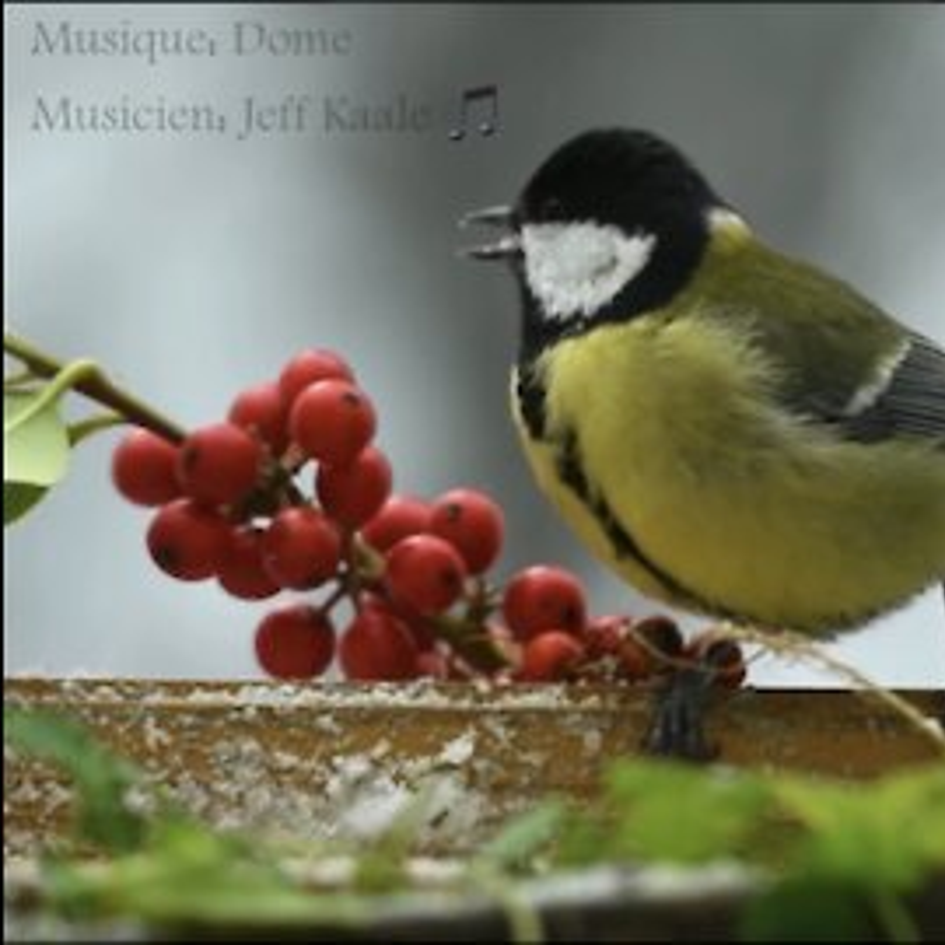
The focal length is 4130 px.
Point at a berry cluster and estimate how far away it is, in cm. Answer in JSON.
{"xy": [372, 547], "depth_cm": 51.3}
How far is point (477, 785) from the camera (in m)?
0.477
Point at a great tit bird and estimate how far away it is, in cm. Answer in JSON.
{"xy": [778, 418], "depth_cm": 57.2}
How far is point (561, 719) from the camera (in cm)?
48.3
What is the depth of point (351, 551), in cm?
50.7
